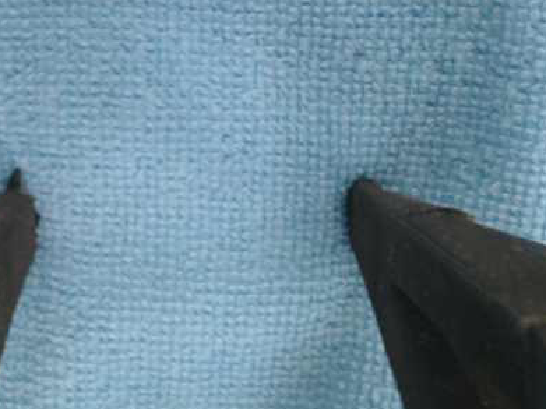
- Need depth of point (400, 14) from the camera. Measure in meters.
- Around 0.134 m.
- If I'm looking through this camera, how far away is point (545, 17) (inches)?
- It's roughly 5.3 in from the lens.
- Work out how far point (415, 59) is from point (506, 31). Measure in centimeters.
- Best guess: 1.6 cm.
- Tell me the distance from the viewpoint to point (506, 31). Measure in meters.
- Depth: 0.149 m.
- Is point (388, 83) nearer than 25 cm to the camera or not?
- yes
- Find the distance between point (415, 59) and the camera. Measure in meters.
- I'd estimate 0.155 m.
